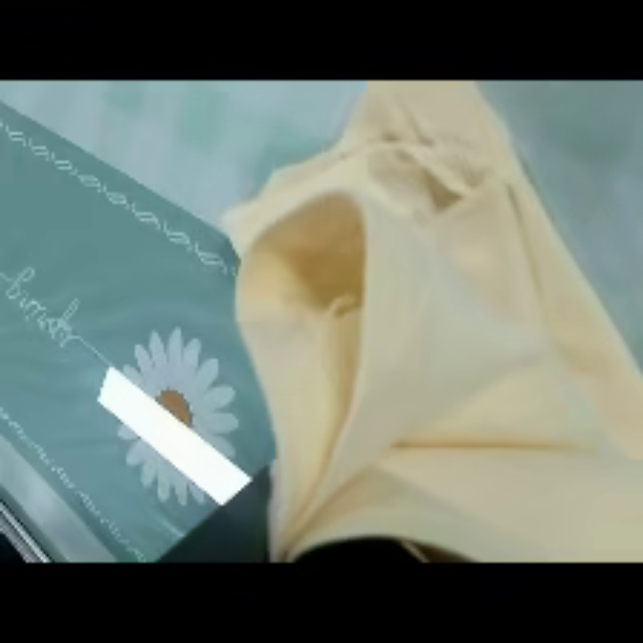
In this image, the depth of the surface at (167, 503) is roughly 49.3 centimetres.
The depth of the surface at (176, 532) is 48.9 centimetres.
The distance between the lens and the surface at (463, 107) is 32.1 centimetres.
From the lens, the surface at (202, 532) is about 14.4 centimetres away.
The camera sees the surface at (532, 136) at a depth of 31.9 centimetres.
